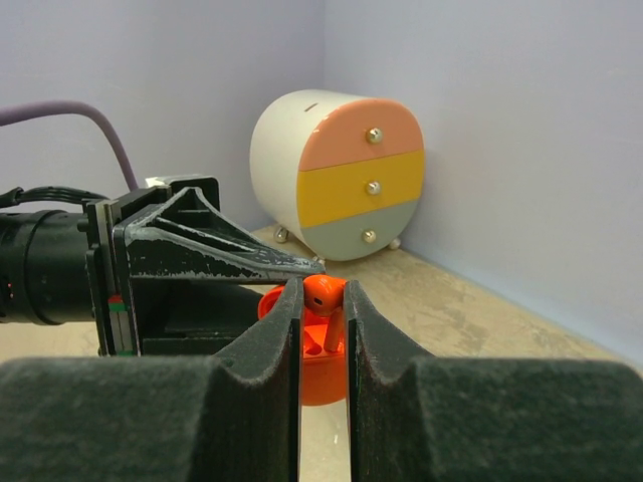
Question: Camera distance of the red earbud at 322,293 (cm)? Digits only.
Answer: 14

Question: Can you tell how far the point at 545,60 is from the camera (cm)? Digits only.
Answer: 46

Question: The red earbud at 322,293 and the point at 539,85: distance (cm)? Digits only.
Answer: 47

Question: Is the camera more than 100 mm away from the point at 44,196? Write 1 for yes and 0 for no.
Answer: 1

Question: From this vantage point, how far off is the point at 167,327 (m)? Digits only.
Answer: 0.17

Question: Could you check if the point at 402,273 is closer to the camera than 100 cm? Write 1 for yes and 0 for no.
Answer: 1

